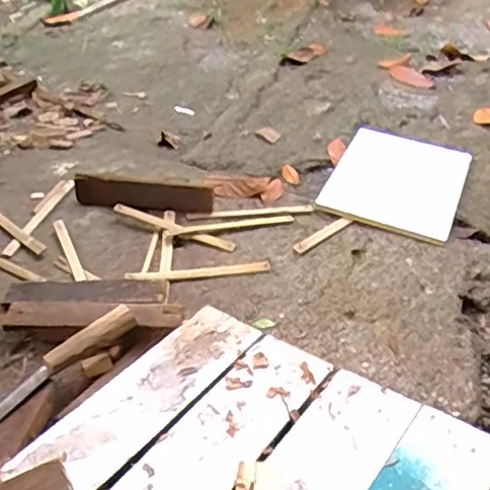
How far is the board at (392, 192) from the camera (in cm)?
143.6
